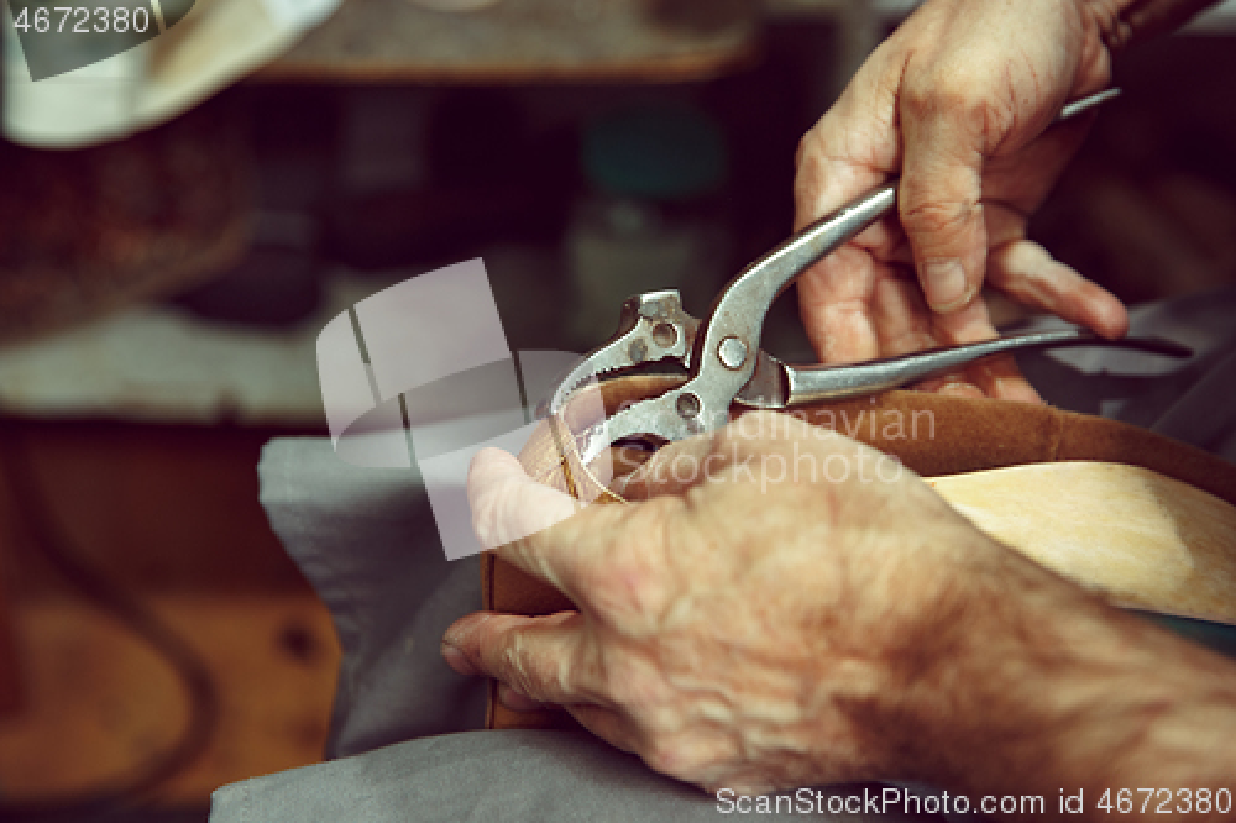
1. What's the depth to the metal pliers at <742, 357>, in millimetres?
Somewhere near 324mm.
